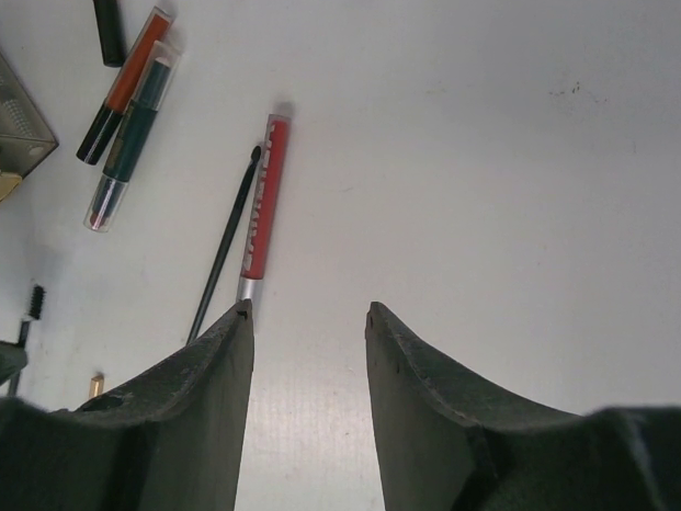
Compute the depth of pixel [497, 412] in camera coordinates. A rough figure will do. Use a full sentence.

Relative to the camera, pixel [497, 412] sits at a depth of 7 centimetres.

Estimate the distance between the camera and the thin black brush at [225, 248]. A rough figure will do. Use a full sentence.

The depth of the thin black brush at [225, 248] is 28 centimetres.

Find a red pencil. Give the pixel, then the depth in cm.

[263, 206], 26 centimetres

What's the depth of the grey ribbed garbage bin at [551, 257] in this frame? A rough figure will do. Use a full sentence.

This image doesn't seem to have a grey ribbed garbage bin in it.

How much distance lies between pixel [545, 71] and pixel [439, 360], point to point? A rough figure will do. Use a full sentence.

The vector from pixel [545, 71] to pixel [439, 360] has a length of 19 centimetres.

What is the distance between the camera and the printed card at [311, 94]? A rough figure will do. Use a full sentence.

The camera can't see the printed card from here.

